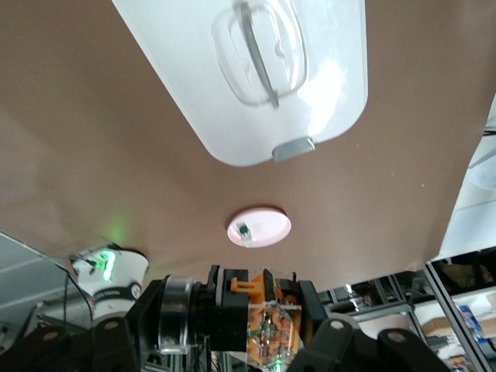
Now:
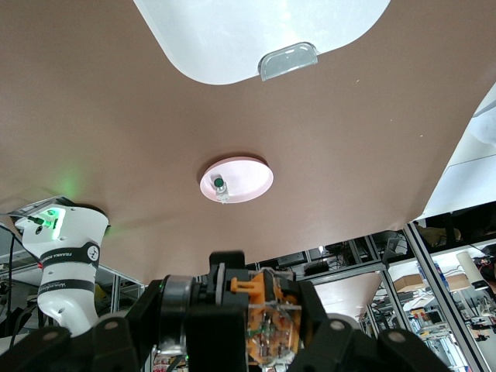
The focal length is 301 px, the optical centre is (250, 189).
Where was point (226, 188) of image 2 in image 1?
[250, 234]
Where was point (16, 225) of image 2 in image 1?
[73, 266]
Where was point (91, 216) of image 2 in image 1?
[135, 259]
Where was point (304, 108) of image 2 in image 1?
[314, 168]
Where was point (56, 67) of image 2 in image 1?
[122, 147]
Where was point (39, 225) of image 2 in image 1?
[93, 267]
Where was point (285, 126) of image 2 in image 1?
[299, 182]
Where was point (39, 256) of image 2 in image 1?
[91, 294]
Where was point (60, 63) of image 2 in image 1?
[125, 145]
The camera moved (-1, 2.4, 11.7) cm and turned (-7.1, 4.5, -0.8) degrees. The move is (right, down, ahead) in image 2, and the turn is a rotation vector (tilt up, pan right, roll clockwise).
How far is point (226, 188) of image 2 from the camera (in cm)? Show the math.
Match in image 1: (250, 234)
Lens distortion: small
Without the rotation = (250, 234) rotated by (7.1, -4.5, 0.8) degrees = (226, 196)
Shift in y = 196 - 188 = 8 px, too small to triangulate
Depth by eye ~ 75.8 cm
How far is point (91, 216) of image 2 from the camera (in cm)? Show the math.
Match in image 1: (135, 259)
Lens distortion: small
Without the rotation = (135, 259) rotated by (7.1, -4.5, 0.8) degrees = (109, 220)
Shift in x = 109 - 91 = 18 px
Pixels from centre = 109 - 250 = -141 px
Depth = (focal length * move right - pixels from centre * move ahead) / shift = (301 * (-1) - (-141) * 11.7) / 18 = (-301 - (-1649.7)) / 18 = 1348.7 / 18 = 74.9 cm
